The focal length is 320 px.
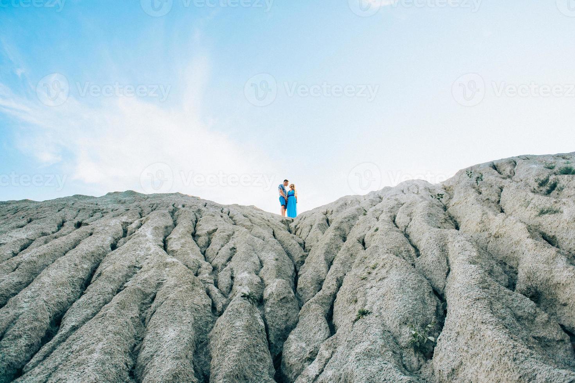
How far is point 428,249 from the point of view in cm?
1269

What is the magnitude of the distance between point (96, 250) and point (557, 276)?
1833cm

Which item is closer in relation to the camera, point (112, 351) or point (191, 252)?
point (112, 351)

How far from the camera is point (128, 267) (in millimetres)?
14062

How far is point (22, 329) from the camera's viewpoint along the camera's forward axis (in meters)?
10.5

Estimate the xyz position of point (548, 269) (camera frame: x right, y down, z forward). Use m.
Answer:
(8.12, 2.43, 9.91)

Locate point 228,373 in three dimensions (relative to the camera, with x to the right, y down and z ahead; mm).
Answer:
(-1710, 5242, 9180)

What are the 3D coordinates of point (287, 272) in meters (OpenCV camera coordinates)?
(0.01, 3.97, 15.57)

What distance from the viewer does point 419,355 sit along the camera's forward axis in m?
8.69

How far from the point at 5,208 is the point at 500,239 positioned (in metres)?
30.4

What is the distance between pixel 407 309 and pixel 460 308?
156 cm

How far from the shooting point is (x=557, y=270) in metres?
9.65

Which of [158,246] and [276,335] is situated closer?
[276,335]

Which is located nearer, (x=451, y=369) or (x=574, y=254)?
(x=451, y=369)

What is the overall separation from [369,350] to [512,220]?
807cm

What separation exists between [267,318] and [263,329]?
0.74 metres

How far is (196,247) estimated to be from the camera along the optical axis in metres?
17.2

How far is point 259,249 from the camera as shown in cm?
1711

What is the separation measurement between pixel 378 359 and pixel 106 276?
1109 cm

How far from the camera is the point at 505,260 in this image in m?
11.6

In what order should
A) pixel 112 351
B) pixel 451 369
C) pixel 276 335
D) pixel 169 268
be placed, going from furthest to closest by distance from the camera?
pixel 169 268 > pixel 276 335 > pixel 112 351 > pixel 451 369

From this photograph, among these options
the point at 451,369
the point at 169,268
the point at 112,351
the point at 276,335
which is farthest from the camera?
the point at 169,268

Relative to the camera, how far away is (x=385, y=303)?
10.5 m
